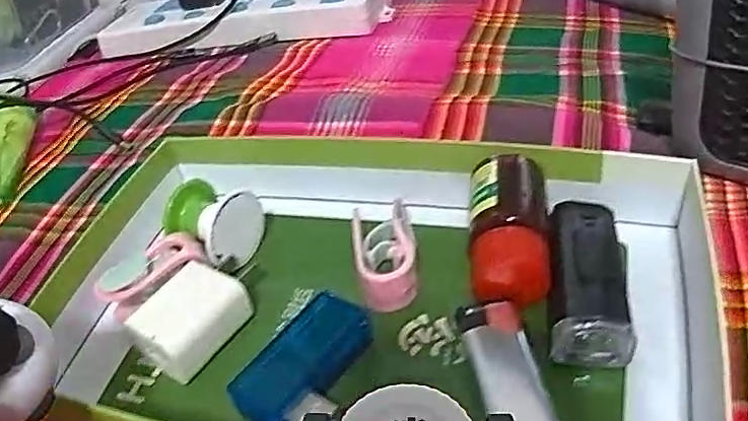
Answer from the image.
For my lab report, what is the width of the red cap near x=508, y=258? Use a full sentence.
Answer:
To grasp the red cap near x=508, y=258, the gripper must open about 1.1 in.
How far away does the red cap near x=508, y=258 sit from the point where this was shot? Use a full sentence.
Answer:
The red cap near x=508, y=258 has a depth from the camera of 8.2 in.
